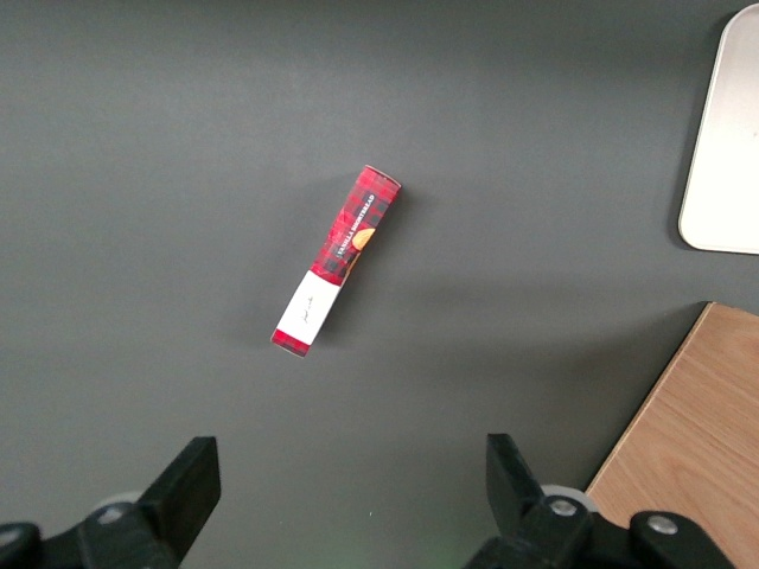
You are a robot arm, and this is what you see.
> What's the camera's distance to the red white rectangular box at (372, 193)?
approx. 46.5 cm
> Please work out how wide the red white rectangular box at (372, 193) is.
approx. 3.7 cm
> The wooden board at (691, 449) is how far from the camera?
approx. 52.0 cm
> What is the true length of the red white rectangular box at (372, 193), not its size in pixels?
approx. 21.2 cm
